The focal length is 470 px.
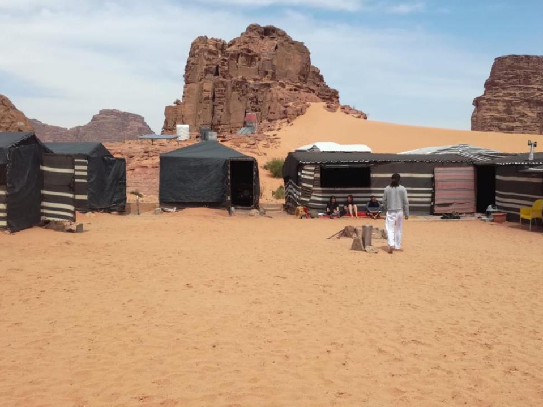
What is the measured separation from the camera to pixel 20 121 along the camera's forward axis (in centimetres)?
2218

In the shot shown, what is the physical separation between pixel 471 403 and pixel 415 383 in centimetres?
48

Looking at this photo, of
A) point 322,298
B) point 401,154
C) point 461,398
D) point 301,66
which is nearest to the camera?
point 461,398

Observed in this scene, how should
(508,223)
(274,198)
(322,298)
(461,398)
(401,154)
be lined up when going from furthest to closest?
(274,198) > (401,154) > (508,223) > (322,298) > (461,398)

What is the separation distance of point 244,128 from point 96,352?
40.1 m

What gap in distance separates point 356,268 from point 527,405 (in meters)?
4.84

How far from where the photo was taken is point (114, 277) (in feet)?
24.4

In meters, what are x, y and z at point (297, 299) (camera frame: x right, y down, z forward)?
(0.35, 1.29, 6.34)

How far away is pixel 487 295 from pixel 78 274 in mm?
6150

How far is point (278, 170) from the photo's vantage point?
91.4ft

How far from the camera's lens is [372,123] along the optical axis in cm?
4697

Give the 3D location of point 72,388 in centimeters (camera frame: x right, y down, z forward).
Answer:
(-156, 145, 379)

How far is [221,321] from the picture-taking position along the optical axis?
5.41 m

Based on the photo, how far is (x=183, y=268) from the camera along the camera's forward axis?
26.9 ft

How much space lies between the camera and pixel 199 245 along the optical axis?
1054 centimetres

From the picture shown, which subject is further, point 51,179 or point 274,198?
point 274,198

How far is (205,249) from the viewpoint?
10.0 meters

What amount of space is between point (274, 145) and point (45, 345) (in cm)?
3135

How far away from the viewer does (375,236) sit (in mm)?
11692

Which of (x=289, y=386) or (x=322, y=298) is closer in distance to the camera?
(x=289, y=386)

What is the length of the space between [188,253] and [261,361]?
550 cm

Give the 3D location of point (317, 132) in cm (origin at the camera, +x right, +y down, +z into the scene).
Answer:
(419, -637, 4221)

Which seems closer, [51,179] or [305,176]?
[51,179]
